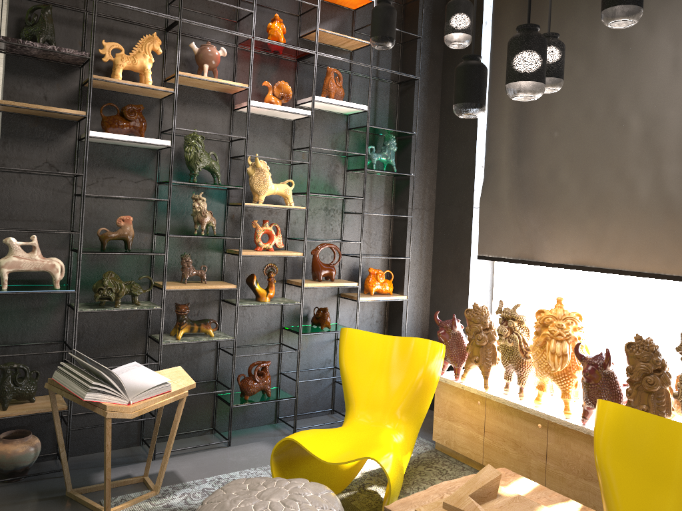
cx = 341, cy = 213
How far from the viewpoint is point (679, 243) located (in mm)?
3354

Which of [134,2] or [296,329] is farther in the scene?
[296,329]

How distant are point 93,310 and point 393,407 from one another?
5.97 ft

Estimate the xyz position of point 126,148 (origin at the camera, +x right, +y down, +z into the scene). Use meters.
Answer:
(-1.37, -0.41, 3.76)

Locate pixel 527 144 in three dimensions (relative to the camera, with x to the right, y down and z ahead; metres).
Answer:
(1.35, -0.49, 4.24)

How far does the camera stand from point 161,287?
12.2ft

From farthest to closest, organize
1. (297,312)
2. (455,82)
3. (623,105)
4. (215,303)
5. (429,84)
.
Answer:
(429,84), (297,312), (215,303), (623,105), (455,82)

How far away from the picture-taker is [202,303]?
4.07 meters

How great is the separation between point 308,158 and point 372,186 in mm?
843

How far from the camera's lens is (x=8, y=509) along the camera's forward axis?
9.70 feet

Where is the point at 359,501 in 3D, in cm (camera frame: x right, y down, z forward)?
(10, 158, 323)

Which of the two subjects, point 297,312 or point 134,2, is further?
point 297,312

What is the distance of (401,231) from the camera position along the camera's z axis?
4921 millimetres

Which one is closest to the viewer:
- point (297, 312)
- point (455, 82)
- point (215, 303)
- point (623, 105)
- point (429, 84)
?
point (455, 82)

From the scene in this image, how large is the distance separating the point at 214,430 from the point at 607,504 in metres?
2.72

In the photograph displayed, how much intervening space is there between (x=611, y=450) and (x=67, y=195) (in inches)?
125

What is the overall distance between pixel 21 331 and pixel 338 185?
2400 millimetres

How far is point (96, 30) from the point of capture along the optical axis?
365 cm

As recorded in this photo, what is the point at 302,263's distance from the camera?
4.21 meters

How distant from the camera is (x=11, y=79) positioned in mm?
3399

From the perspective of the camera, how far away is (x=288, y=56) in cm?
439

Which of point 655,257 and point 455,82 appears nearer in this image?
point 455,82

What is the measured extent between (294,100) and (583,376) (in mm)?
2716
